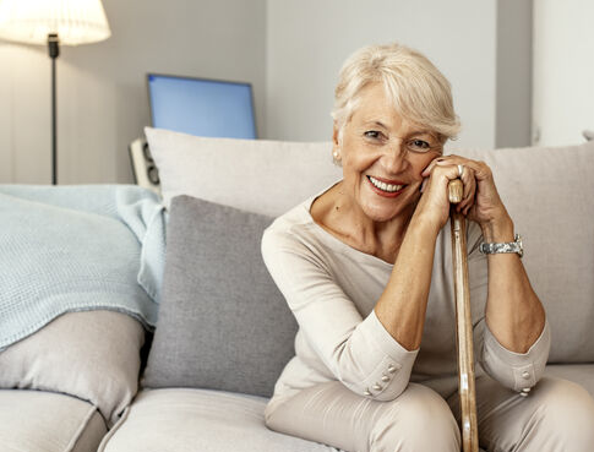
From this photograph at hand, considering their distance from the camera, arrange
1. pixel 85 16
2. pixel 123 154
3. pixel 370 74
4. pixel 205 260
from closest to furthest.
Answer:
pixel 370 74 < pixel 205 260 < pixel 85 16 < pixel 123 154

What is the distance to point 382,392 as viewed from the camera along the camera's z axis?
1.28 metres

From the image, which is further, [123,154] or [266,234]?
[123,154]

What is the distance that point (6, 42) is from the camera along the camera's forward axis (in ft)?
10.3

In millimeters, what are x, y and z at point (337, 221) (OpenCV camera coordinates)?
(75, -9, 1530)

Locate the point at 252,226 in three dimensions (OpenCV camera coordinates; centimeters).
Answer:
(-10, 0, 179)

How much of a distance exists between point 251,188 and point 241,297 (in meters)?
0.30

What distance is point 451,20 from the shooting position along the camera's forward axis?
3653 mm

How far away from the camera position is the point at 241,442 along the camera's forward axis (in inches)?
53.9

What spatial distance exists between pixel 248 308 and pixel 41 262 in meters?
0.45

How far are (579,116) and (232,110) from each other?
5.01 ft

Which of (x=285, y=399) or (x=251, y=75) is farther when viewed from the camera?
(x=251, y=75)

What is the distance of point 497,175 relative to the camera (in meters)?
1.91

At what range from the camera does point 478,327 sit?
147 cm

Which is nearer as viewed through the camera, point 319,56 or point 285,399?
point 285,399

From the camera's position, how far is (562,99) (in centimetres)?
368

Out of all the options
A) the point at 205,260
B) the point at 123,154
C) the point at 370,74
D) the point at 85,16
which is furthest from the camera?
the point at 123,154

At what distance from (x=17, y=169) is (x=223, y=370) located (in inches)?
73.3

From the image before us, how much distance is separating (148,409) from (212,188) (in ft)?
1.87

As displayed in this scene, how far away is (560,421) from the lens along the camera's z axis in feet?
4.22

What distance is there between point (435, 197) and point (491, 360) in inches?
11.5

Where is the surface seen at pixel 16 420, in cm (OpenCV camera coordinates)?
(-47, 33, 137)

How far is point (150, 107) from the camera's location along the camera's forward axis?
3.46m
